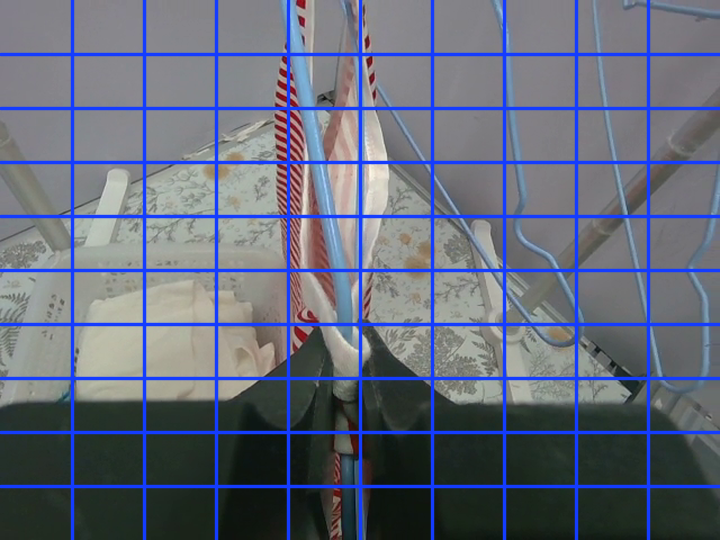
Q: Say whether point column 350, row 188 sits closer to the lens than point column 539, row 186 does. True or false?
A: true
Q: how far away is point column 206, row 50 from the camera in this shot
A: Roughly 62.6 centimetres from the viewpoint.
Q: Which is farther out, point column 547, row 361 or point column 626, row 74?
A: Farther: point column 547, row 361
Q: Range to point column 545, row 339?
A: 64.3 centimetres.
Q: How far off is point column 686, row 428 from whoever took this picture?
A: Point column 686, row 428 sits about 61.4 centimetres away.
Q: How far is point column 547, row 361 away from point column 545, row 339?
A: I'd say 3.3 centimetres.
